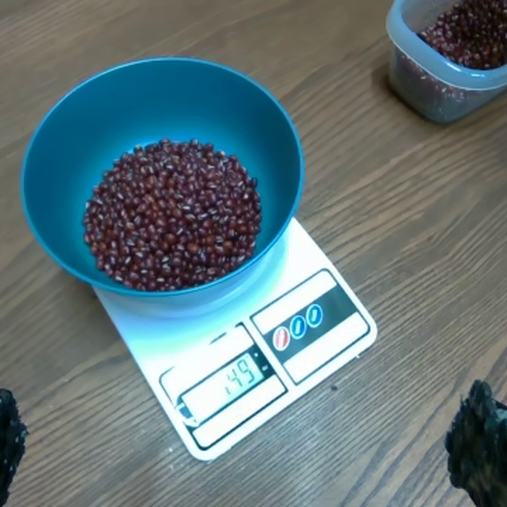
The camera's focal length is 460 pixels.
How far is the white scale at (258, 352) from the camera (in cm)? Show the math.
Actual span ~ 15.2 cm
Edges: (147, 379), (334, 267)
Apparent span = sqrt((334 - 147)**2 + (379 - 267)**2) = 218 px
Distance from the camera = focal length * actual span / apparent span = 460 * 15.2 / 218 = 32.1 cm
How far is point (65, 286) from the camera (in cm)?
34.7
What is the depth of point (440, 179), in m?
0.39
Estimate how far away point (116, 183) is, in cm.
32.4
